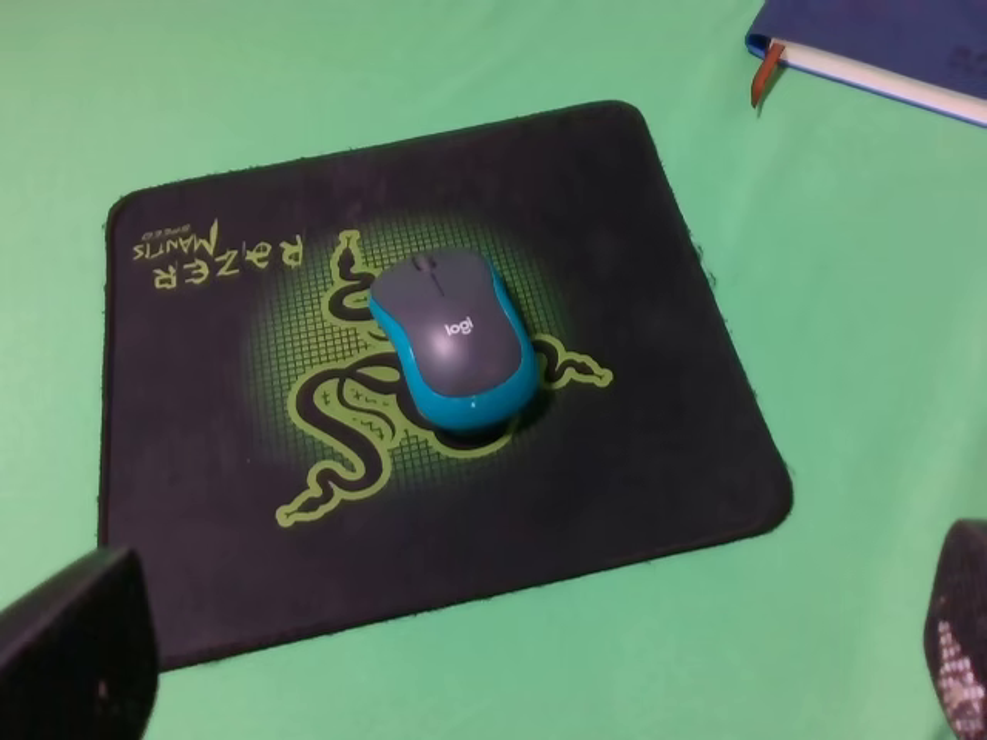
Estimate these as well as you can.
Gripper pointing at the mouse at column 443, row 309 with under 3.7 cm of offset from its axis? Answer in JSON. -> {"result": false}
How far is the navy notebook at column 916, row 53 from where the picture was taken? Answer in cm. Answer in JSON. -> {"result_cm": 45.6}
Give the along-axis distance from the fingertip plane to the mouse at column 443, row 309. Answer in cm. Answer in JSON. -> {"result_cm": 25.0}
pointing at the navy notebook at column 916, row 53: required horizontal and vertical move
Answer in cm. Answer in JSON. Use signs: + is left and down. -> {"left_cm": -19.9, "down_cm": -4.0}
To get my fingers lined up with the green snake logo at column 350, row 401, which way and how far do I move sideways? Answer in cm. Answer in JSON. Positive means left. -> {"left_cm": 6.5}
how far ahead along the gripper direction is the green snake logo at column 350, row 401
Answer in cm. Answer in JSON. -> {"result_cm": 25.4}
